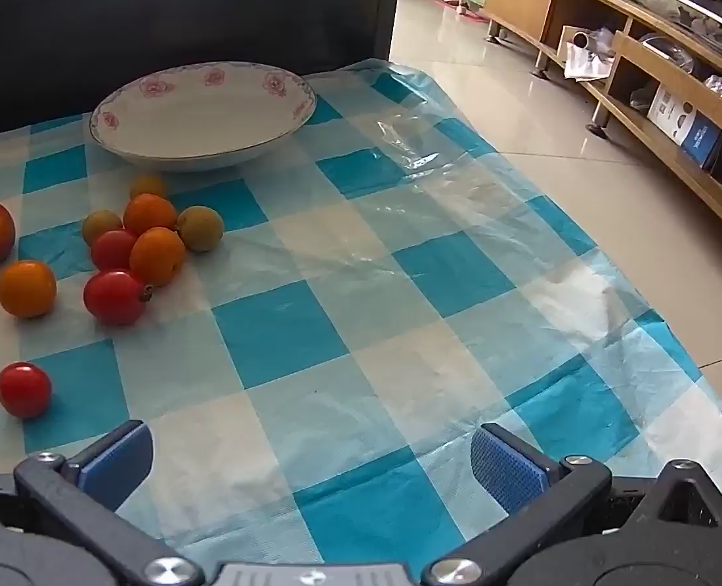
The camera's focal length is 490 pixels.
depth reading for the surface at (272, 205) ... 32.1 cm
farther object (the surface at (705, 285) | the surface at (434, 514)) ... The surface at (705, 285)
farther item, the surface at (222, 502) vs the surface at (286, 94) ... The surface at (286, 94)
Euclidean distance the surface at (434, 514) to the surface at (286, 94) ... 34.9 cm
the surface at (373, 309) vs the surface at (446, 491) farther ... The surface at (373, 309)
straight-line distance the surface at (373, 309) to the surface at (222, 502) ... 13.0 cm
